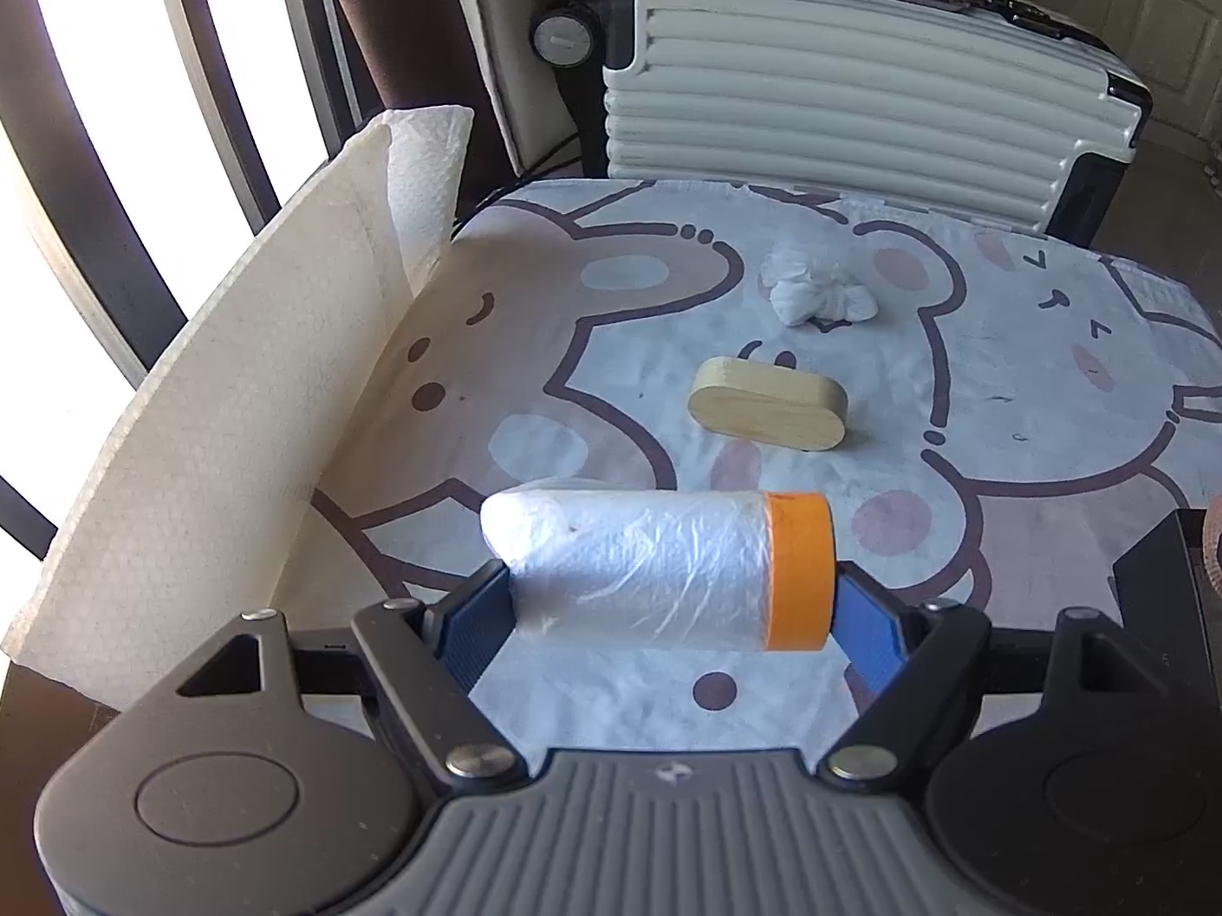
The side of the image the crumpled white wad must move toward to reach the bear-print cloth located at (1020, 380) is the right.
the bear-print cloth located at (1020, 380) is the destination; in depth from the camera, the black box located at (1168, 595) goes farther
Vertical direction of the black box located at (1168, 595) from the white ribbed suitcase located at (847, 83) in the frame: down
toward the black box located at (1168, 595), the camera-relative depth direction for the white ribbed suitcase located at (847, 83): closer
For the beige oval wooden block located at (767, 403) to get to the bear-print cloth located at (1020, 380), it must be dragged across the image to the right.
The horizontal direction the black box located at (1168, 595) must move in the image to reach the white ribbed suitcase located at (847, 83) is left.
